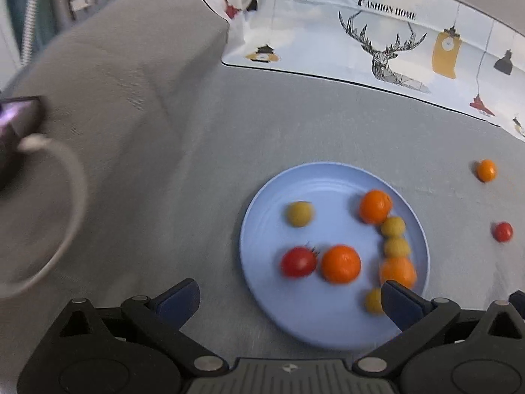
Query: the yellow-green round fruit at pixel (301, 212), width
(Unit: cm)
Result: 2.7 cm
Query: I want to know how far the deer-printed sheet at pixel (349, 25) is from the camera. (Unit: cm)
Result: 46.3 cm
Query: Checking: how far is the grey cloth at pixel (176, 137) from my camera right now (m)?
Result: 0.283 m
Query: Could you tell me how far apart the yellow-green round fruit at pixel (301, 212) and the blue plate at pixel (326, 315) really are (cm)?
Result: 10.3 cm
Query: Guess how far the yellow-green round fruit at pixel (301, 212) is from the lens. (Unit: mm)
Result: 276 mm
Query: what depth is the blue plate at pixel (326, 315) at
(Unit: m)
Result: 0.246 m
